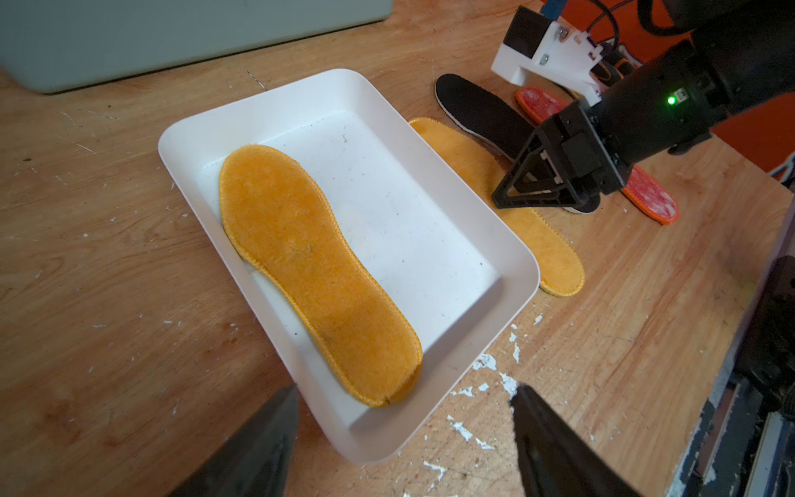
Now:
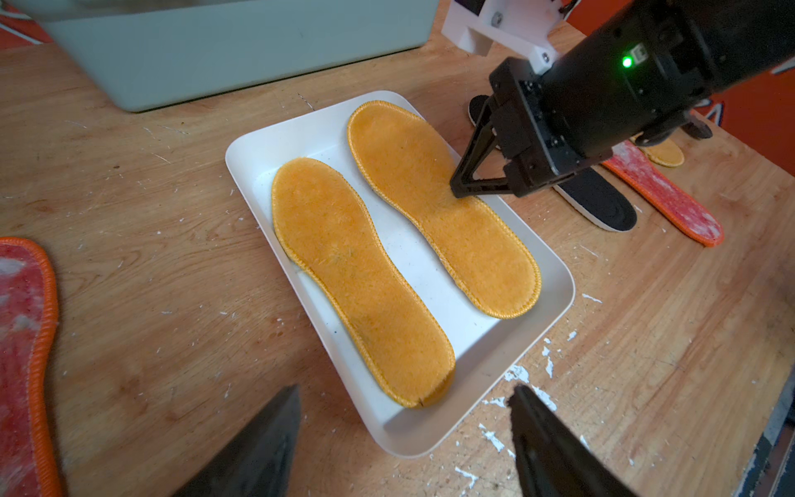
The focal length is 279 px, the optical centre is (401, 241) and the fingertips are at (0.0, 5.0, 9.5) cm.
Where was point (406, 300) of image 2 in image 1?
[370, 295]
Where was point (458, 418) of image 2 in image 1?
[426, 413]
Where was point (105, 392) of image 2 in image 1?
[26, 422]
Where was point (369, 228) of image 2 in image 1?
[330, 220]
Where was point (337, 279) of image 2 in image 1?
[295, 277]
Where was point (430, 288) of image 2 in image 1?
[396, 281]
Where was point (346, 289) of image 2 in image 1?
[305, 288]
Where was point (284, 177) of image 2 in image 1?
[233, 167]
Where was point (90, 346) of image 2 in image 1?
[4, 371]
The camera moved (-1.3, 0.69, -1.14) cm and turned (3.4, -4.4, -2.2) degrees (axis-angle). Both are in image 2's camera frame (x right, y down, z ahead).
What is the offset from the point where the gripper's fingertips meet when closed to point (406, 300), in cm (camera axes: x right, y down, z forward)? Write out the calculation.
In image 1: (370, 295)
Lens distortion: small
Corrected for the turn = (370, 295) rotated by (-3.4, 4.4, 2.2) degrees = (389, 311)
Shift in x = 389 - 406 = -17 px
Pixels from centre = 389 - 401 = -12 px
Depth = (focal length * move right - pixels from centre * move ahead) / shift = (279 * (-1.3) - (-12) * (-1.14)) / (-17) = (-362.7 - 13.68) / (-17) = -376.38 / (-17) = 22.1 cm
Right of the camera: about 0.4 cm
Down from the camera: about 4.4 cm
Offset = (right, down, depth) - fingertips = (0.4, 4.4, 22.1) - (0.0, 5.0, 9.5) = (0.4, -0.6, 12.6) cm
Between the fingers? no
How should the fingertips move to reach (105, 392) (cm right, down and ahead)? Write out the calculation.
In image 1: (26, 422)
Lens distortion: small
Corrected for the turn = (26, 422) rotated by (-3.4, 4.4, 2.2) degrees = (62, 414)
Shift in x = 62 - 105 = -43 px
Pixels from centre = 62 - 401 = -339 px
Depth = (focal length * move right - pixels from centre * move ahead) / shift = (279 * (-1.3) - (-339) * (-1.14)) / (-43) = (-362.7 - 386.46) / (-43) = -749.16 / (-43) = 17.4 cm
Right of the camera: about -18.6 cm
Down from the camera: about 8.9 cm
Offset = (right, down, depth) - fingertips = (-18.6, 8.9, 17.4) - (0.0, 5.0, 9.5) = (-18.6, 3.9, 7.9) cm
Between the fingers? no
